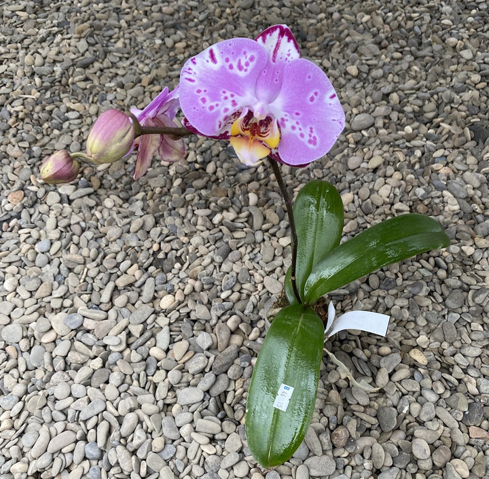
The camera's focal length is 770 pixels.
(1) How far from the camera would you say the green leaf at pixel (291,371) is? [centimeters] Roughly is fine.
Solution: It's about 61 centimeters away.
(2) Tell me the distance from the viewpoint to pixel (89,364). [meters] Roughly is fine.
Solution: 0.71 meters.
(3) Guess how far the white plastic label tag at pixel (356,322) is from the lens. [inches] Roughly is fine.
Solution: Somewhere near 26 inches.
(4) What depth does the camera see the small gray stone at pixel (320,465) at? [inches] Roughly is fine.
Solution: The small gray stone at pixel (320,465) sits about 25 inches away.
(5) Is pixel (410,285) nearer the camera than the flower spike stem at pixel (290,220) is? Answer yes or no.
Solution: No.
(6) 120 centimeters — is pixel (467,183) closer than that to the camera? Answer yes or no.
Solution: Yes.
